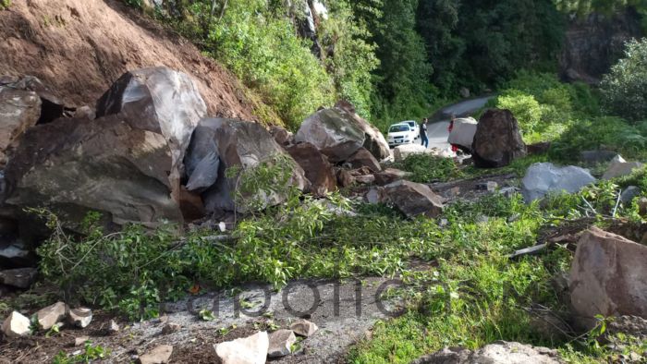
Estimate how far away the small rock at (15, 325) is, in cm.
548.0
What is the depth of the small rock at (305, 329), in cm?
530.1
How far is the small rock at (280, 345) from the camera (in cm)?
502.5
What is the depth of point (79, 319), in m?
5.711
